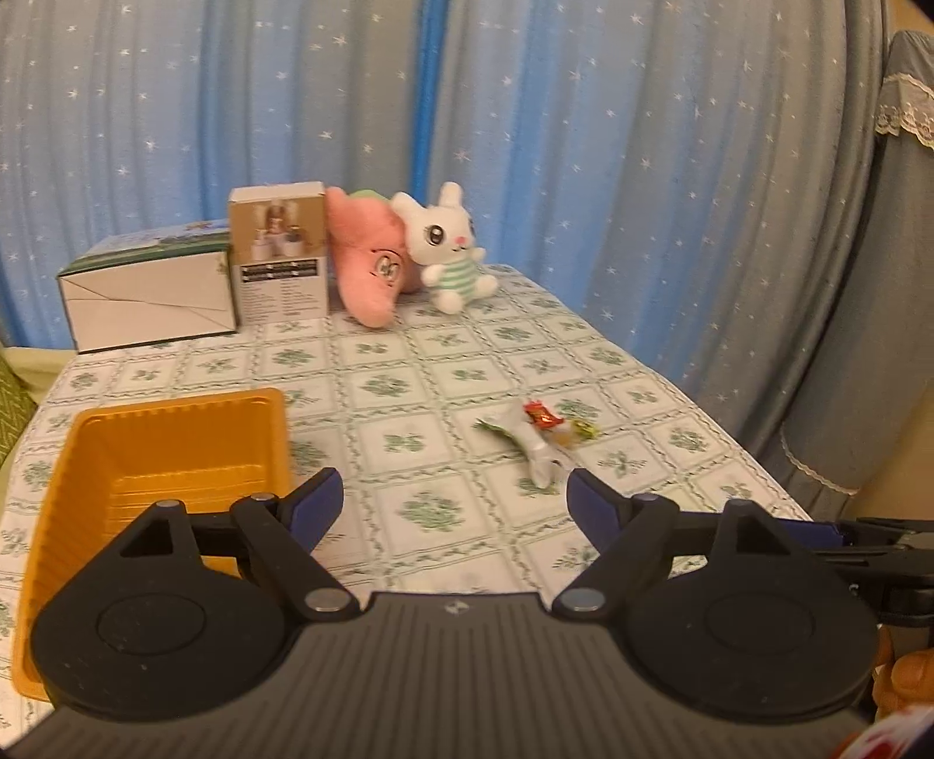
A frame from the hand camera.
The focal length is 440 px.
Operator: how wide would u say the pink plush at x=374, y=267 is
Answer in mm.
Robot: Around 109 mm across.
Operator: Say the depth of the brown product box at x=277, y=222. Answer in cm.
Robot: Close to 52.4 cm.
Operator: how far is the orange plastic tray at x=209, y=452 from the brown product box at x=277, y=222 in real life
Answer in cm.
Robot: Best guess: 32.3 cm.
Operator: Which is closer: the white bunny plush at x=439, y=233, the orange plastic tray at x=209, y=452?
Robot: I'd say the orange plastic tray.
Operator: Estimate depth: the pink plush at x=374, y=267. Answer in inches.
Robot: It's roughly 23.9 in from the lens.
